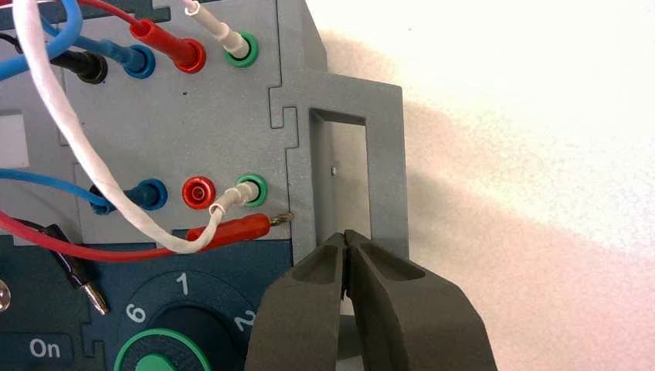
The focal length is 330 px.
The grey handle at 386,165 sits 13cm from the camera.
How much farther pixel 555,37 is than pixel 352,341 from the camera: 6cm.
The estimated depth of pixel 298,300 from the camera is 8cm.
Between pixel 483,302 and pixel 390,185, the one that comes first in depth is pixel 390,185.
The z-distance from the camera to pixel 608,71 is 19cm.
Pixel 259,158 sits 13cm from the camera.
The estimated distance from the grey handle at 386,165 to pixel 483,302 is 14cm.
